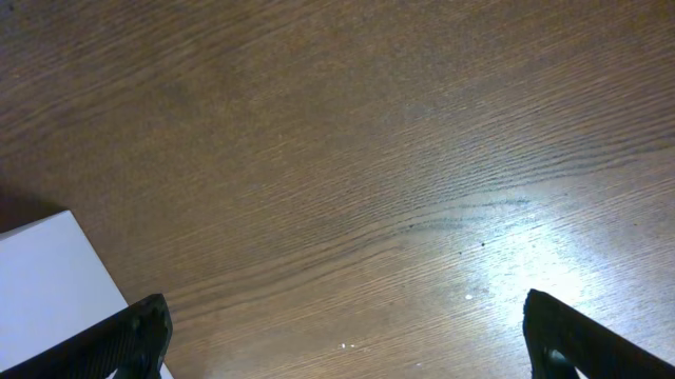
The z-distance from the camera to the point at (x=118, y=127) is 9.0 in.
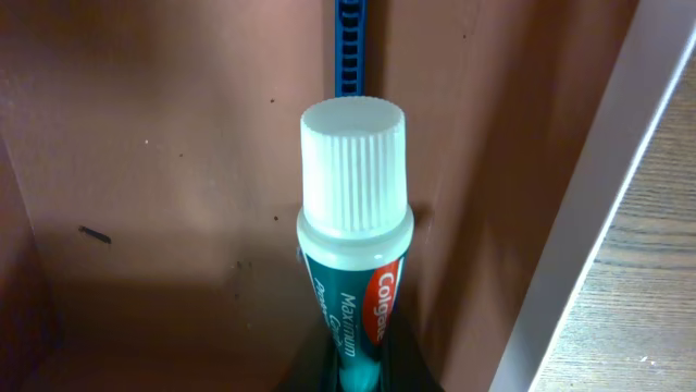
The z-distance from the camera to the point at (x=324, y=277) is 2.5 in.
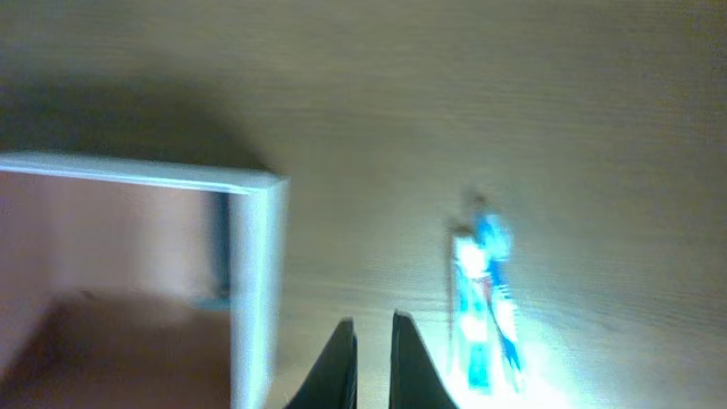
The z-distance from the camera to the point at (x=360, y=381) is 13.3 in.
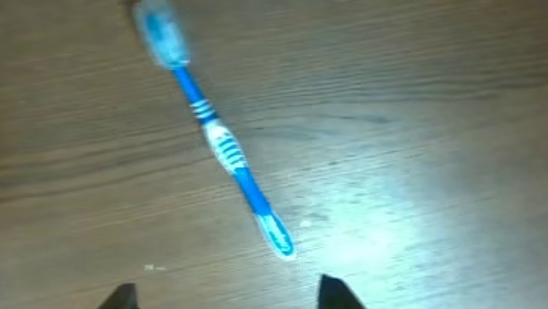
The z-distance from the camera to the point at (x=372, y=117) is 12.6 in.
